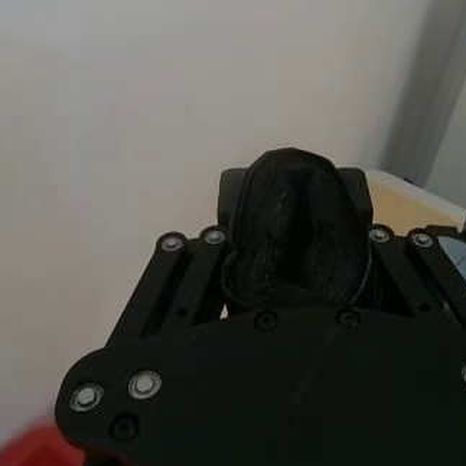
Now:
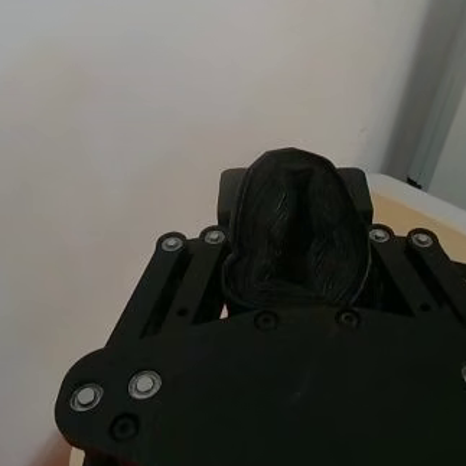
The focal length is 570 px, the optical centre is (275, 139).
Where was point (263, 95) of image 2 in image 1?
[274, 81]
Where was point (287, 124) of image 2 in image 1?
[294, 111]
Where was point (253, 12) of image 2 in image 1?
[269, 3]
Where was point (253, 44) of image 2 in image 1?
[268, 32]
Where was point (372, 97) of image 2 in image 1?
[372, 96]
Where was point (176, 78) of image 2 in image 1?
[202, 56]
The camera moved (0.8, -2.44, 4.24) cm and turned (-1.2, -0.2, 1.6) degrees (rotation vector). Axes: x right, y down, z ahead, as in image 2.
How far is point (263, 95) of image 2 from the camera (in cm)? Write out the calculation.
Same point in image 1: (274, 81)
Lens distortion: small
With the camera's turn undone = (274, 81) rotated by (1.2, 0.2, -1.6) degrees = (274, 69)
Shift in y = 69 - 95 = -26 px
Pixels from centre = 69 - 139 = -70 px
Depth = (focal length * move down - pixels from centre * move ahead) / shift = (570 * (-2.44) - (-70) * 4.24) / (-26) = (-1390.8 - (-296.8)) / (-26) = -1094 / (-26) = 42.1 cm
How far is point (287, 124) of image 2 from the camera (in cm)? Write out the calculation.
Same point in image 1: (294, 111)
Lens distortion: small
With the camera's turn undone = (294, 111) rotated by (1.2, 0.2, -1.6) degrees = (295, 98)
Shift in y = 98 - 124 = -26 px
Pixels from centre = 98 - 139 = -41 px
Depth = (focal length * move down - pixels from centre * move ahead) / shift = (570 * (-2.44) - (-41) * 4.24) / (-26) = (-1390.8 - (-173.84)) / (-26) = -1216.96 / (-26) = 46.8 cm
